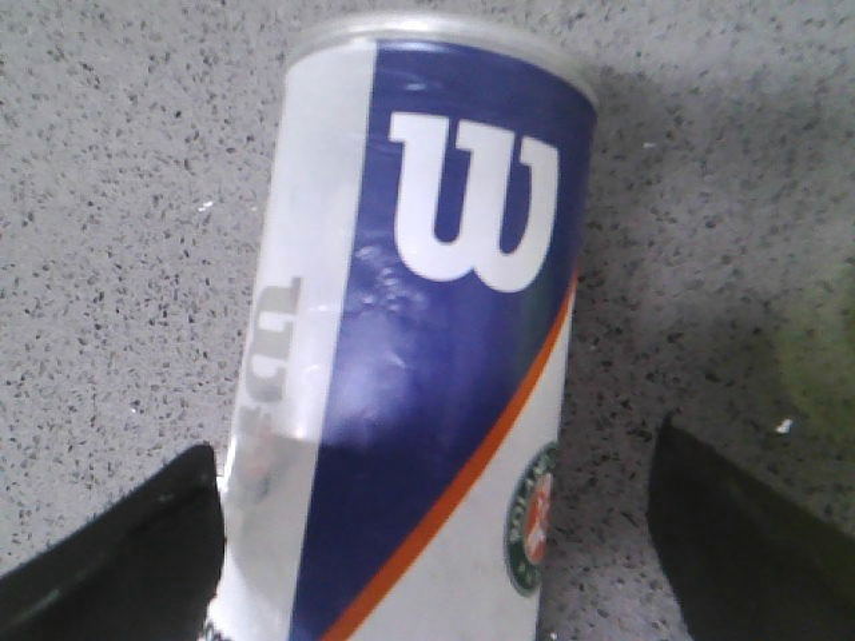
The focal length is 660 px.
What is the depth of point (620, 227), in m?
0.187
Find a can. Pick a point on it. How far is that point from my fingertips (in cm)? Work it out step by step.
Where the fingertips would meet: at (440, 485), depth: about 11.7 cm
Can: at (390, 464), depth: about 11.9 cm
Forward = object depth - fingertip depth = 11.9 - 11.7 = 0.2 cm
Right of the fingertips: about -0.9 cm
Down from the fingertips: about -0.3 cm
Total distance = sqrt(forward^2 + right^2 + down^2) = sqrt(0.2^2 + (-0.9)^2 + (-0.3)^2) = 1.0 cm
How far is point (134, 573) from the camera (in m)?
0.084
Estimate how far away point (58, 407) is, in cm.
20.9
